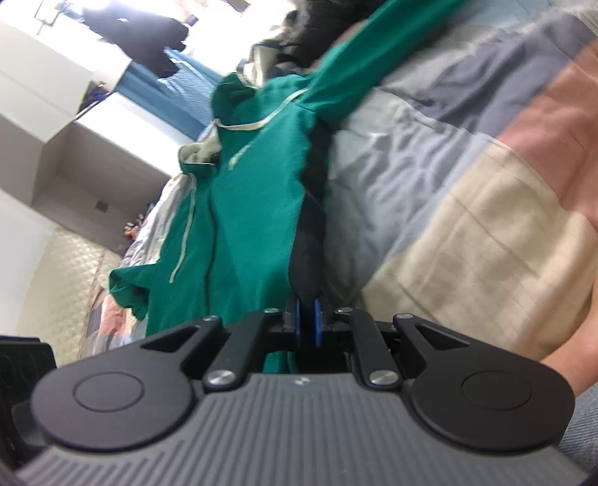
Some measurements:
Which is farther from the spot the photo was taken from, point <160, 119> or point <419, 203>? point <160, 119>
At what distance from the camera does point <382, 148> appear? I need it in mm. 277 millimeters
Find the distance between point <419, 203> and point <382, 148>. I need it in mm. 90 millimeters
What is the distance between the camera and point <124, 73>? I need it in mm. 1688 millimeters
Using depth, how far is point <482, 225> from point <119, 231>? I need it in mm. 1969 millimeters
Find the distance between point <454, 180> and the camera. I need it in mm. 179 millimeters
